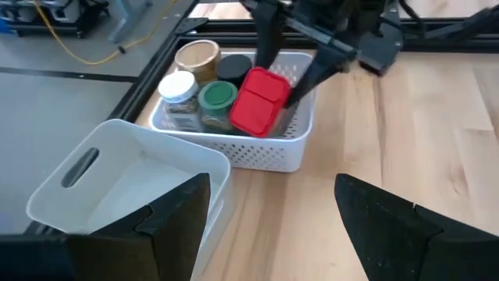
(1) In the wrist camera image, does the perforated white basket at <269, 154> need to be moved right or left to be at the white slotted bin at <146, 161>?
Solution: left
(2) Is the red-lidded box at <263, 93> over 1 inch wide? Return a boolean.
Solution: True
(3) To get to the red-lidded box at <263, 93> in this view, which way must the white slotted bin at <146, 161> slide, left or right?
Solution: right
